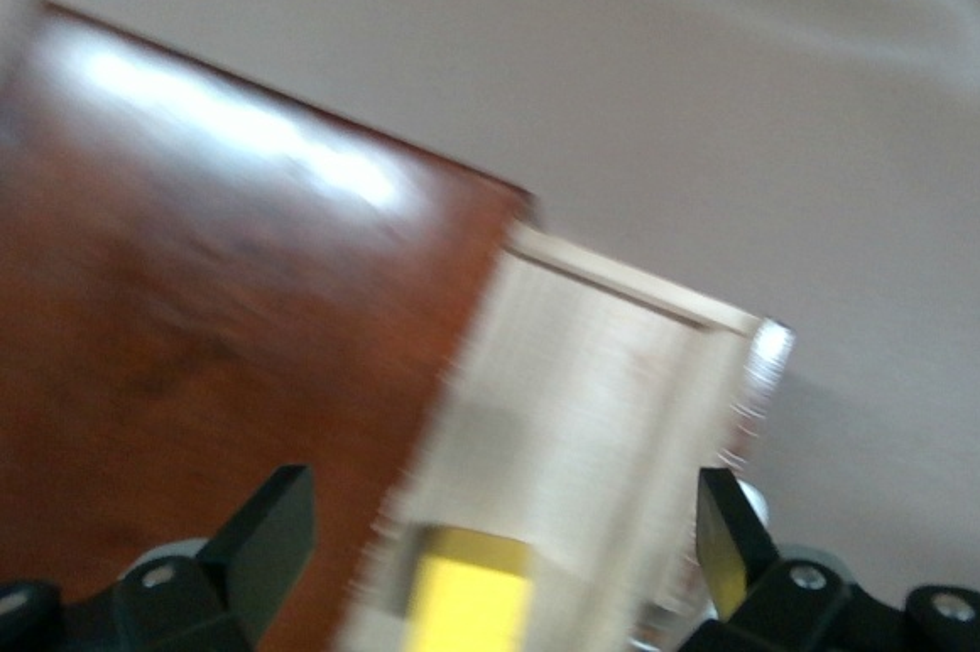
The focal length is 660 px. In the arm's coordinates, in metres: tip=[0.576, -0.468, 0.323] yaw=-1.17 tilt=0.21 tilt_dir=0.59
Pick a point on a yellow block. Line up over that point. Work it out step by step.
Yellow block: pixel (460, 598)
Where the gripper would land: (544, 408)
Gap right in the picture ≈ -0.041 m
Gap up in the picture ≈ -0.089 m
Picture right, in the arm's axes = (cos(yaw), sin(yaw)) = (cos(-1.17), sin(-1.17)) = (0.390, -0.921)
Picture up, in the arm's axes = (-sin(yaw), cos(yaw)) = (0.921, 0.390)
Move = gap right × picture right + gap up × picture up = -0.041 × (0.390, -0.921) + (-0.089) × (0.921, 0.390) = (-0.098, 0.003) m
Goal = tip + move = (0.576, -0.468) + (-0.098, 0.003) = (0.478, -0.465) m
Distance to move = √((-0.098)² + 0.003²) = 0.098 m
Lined up before the move (within 0.02 m)? 0.098 ≥ 0.02, so no
